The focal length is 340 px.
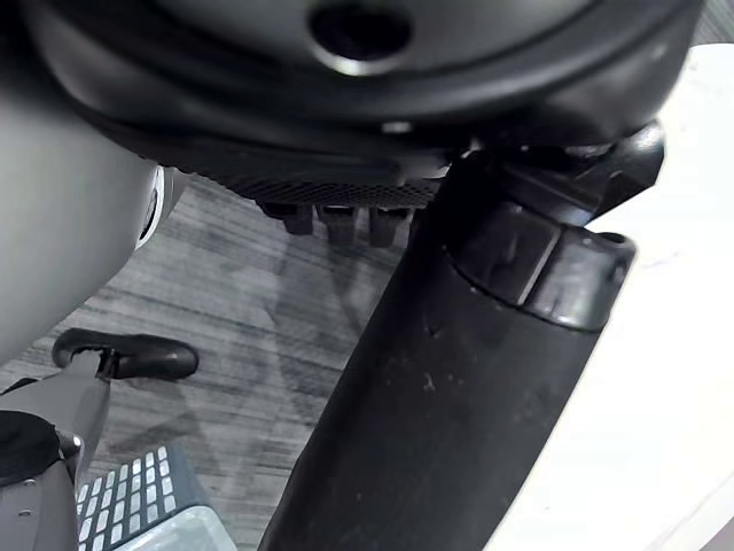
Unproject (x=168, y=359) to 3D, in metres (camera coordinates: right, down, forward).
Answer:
(-0.370, 0.113, 0.590)

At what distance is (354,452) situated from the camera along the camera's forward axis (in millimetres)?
63

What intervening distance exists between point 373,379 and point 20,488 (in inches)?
13.18

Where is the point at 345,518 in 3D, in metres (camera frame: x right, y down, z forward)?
(-0.007, 0.041, 0.063)

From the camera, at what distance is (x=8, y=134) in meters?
0.071

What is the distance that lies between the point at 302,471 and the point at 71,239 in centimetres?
9.8

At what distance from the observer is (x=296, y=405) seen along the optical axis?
723mm

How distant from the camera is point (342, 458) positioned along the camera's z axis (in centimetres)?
6.4

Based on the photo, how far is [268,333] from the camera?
0.658 metres

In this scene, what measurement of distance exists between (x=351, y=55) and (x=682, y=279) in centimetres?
46.6

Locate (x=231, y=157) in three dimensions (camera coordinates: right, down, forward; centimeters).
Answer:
(-2.4, -2.2, 5.5)

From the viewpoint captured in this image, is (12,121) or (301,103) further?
(12,121)

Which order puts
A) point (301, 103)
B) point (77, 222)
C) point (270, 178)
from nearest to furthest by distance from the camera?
point (301, 103) → point (270, 178) → point (77, 222)

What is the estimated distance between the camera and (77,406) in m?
0.334

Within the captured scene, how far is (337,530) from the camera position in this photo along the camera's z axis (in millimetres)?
64

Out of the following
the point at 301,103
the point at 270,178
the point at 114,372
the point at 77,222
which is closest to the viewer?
the point at 301,103

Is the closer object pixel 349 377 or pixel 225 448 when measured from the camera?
pixel 349 377

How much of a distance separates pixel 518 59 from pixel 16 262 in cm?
12.5

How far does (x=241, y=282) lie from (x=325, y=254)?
159 millimetres

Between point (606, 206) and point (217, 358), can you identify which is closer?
point (606, 206)

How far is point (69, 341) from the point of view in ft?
1.795

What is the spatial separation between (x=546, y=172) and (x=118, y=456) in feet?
2.817

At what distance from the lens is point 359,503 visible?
6.2cm
